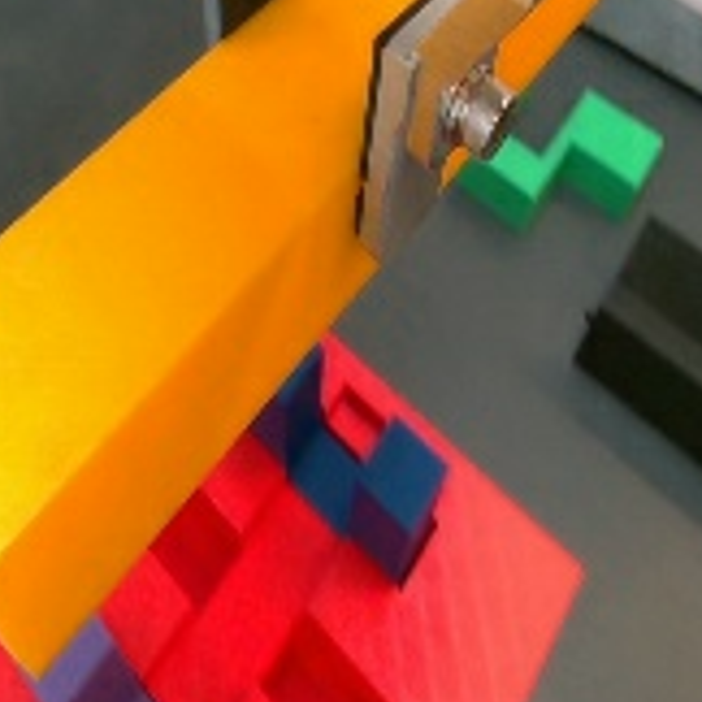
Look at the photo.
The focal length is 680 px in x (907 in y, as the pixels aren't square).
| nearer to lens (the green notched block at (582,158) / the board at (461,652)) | board |
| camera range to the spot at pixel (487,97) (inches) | 4.7 |
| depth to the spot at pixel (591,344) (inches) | 17.3 |
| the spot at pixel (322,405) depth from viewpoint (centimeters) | 36.8 |
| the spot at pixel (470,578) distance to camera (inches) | 13.4 |
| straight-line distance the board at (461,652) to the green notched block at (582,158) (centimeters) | 29.5 |
